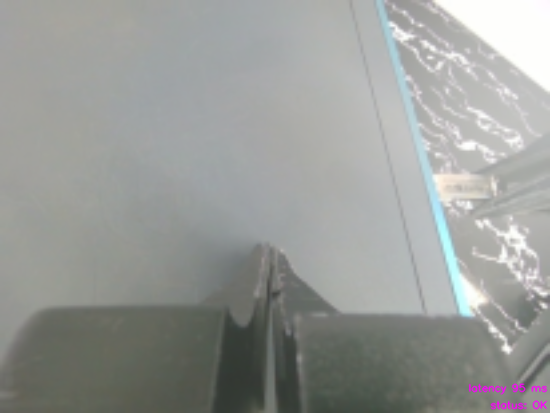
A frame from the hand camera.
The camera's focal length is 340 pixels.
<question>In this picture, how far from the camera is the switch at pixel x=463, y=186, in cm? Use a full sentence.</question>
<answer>The estimated depth of the switch at pixel x=463, y=186 from the camera is 19.3 cm.</answer>
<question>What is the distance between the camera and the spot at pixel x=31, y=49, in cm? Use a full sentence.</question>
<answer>By my estimate, the spot at pixel x=31, y=49 is 20.1 cm from the camera.</answer>
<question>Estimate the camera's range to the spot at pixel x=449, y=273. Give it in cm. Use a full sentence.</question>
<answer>The depth of the spot at pixel x=449, y=273 is 15.5 cm.</answer>
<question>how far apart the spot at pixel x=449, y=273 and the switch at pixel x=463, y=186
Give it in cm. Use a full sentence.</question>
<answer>The distance separating the spot at pixel x=449, y=273 and the switch at pixel x=463, y=186 is roughly 6.4 cm.</answer>
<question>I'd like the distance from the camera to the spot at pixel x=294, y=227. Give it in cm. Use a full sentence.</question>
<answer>From where the picture was taken, the spot at pixel x=294, y=227 is about 16.4 cm away.</answer>
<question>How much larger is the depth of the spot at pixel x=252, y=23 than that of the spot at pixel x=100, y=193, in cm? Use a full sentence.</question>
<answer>How much farther the spot at pixel x=252, y=23 is than the spot at pixel x=100, y=193 from the camera: 3.5 cm.</answer>
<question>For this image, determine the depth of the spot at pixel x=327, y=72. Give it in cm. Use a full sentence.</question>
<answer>Looking through the camera, the spot at pixel x=327, y=72 is about 19.3 cm away.</answer>
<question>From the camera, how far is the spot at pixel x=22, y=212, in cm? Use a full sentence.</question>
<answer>The camera is separated from the spot at pixel x=22, y=212 by 16.8 cm.</answer>
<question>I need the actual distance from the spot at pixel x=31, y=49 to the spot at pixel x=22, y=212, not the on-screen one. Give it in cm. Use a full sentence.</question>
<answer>The spot at pixel x=31, y=49 and the spot at pixel x=22, y=212 are 10.6 cm apart.</answer>
